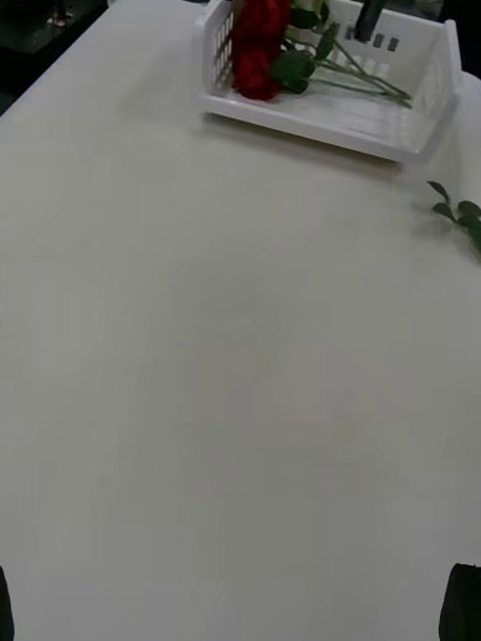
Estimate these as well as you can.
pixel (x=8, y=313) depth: 47 cm
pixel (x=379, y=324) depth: 54 cm
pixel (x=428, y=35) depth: 81 cm
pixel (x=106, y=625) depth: 33 cm
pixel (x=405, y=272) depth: 59 cm
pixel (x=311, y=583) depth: 36 cm
